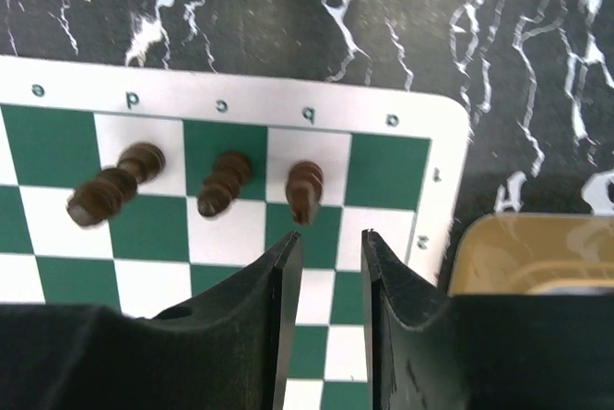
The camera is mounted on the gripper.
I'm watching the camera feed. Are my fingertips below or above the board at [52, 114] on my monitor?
In the image, the fingertips are below the board at [52, 114].
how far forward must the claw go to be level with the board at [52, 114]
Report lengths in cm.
5.2 cm from the fingertips.
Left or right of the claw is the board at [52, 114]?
Left, judging by the image.
